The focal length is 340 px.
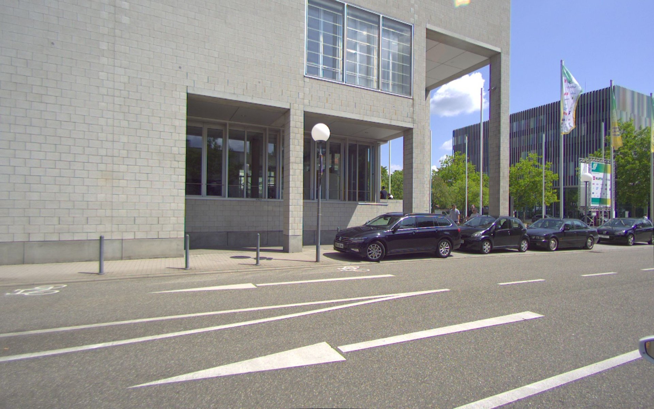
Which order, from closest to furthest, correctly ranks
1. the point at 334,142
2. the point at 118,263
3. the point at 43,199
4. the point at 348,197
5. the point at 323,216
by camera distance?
the point at 118,263 < the point at 43,199 < the point at 323,216 < the point at 348,197 < the point at 334,142

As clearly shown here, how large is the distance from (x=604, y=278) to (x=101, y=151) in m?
12.8

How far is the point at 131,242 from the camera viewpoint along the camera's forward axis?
944 centimetres

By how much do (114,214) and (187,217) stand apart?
10.9 feet

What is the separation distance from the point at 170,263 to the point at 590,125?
3671 inches

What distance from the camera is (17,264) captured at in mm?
7591

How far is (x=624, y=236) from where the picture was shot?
60.7 ft

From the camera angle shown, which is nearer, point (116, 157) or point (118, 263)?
point (118, 263)

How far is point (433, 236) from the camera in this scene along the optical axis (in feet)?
37.7

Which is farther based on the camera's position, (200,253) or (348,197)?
(348,197)

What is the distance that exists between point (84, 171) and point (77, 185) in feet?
1.33

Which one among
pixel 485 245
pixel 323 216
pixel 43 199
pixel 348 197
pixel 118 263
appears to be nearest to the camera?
pixel 118 263

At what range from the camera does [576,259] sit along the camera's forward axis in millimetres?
10906

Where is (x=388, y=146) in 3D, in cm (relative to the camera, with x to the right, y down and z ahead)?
(588, -580, 3364)

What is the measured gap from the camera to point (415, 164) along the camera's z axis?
1400 cm

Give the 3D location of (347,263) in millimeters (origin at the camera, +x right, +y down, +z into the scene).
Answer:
(506, 1495, 9297)

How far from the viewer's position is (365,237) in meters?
10.4

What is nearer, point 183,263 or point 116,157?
point 183,263

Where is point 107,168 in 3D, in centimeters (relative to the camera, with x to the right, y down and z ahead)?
(-608, -100, 917)

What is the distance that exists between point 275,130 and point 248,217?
3811mm

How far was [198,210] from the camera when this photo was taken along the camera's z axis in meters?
12.7

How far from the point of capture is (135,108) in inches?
372

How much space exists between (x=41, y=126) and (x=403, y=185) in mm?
12040
